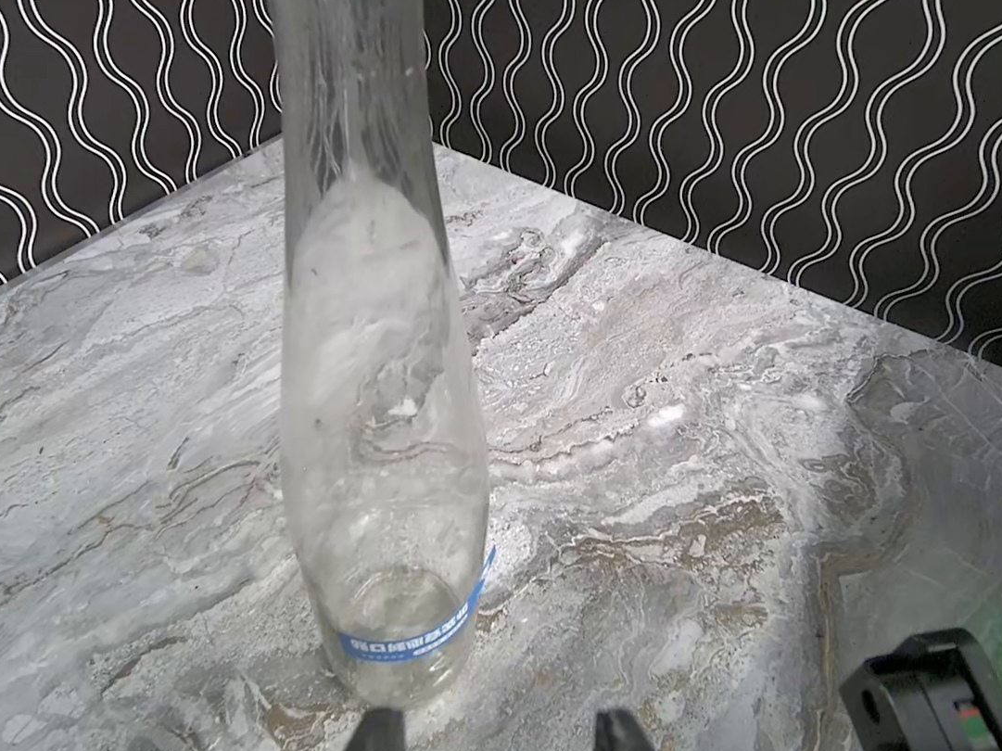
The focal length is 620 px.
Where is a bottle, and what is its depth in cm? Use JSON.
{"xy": [384, 434], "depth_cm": 17.5}
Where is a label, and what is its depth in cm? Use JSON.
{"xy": [365, 650], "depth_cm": 24.3}
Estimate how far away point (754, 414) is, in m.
0.449
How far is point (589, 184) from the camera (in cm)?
66.7
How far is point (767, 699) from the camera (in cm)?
32.2
